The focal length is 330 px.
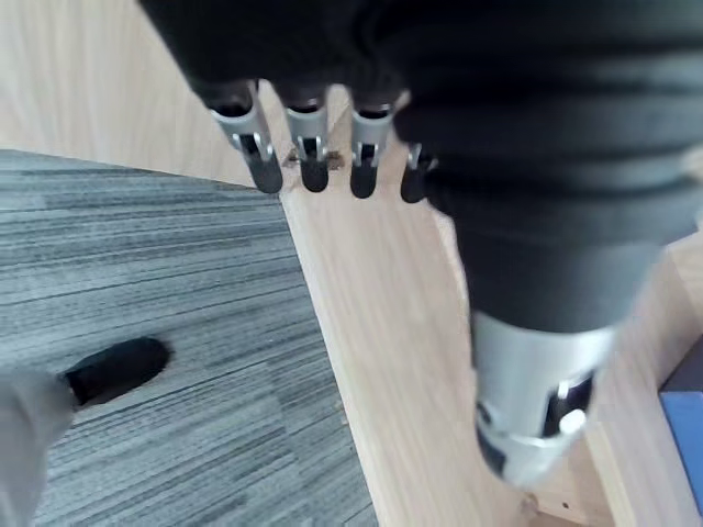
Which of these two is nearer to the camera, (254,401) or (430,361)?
(254,401)

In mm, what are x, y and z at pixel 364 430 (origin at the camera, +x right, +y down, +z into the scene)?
(5, 289, 606)

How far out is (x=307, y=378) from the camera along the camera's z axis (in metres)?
0.613

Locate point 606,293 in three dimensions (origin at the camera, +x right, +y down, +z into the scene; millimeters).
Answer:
(34, 3, 46)

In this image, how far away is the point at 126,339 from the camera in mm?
490

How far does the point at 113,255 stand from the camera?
50.8 centimetres

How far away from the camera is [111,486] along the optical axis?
0.439 m

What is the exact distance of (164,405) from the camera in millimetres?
492

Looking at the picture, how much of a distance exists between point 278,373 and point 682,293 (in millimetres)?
627

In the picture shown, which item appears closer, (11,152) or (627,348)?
(627,348)

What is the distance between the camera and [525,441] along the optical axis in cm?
7.0

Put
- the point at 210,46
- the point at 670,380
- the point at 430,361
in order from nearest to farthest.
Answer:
the point at 210,46 < the point at 670,380 < the point at 430,361

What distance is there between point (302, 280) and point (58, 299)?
36.2 centimetres

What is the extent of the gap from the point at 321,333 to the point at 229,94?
1.946ft

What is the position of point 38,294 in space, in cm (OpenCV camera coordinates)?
(-43.9, 3.1, 45.1)

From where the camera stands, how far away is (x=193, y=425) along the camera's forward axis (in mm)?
505

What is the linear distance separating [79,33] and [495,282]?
1.363ft

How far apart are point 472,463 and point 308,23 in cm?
80.6

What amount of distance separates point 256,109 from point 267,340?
0.538 m

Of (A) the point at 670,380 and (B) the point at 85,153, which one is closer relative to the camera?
(A) the point at 670,380

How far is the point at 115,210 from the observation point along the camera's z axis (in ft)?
1.717

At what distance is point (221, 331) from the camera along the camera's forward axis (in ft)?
1.831

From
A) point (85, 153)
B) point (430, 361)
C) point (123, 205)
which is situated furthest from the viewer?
point (430, 361)
